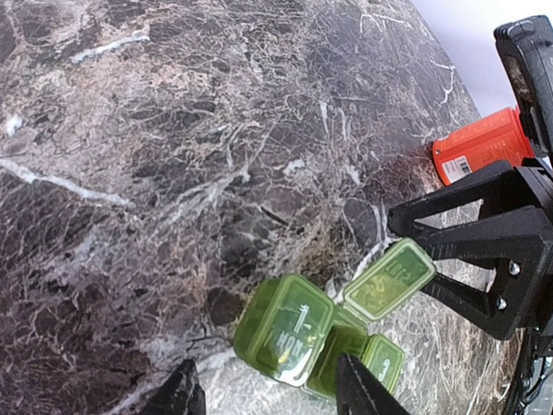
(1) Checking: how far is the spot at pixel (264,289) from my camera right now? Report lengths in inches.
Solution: That's 4.9 inches.
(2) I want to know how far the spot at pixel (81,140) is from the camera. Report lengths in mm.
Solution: Roughly 106 millimeters from the viewpoint.
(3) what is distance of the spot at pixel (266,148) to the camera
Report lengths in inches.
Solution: Roughly 6.2 inches.
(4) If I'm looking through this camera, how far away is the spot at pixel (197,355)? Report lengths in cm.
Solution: It's roughly 11.3 centimeters from the lens.
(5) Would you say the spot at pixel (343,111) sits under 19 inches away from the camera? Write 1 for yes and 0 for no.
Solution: 1
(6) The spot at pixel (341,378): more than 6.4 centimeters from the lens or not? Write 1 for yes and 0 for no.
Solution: 1
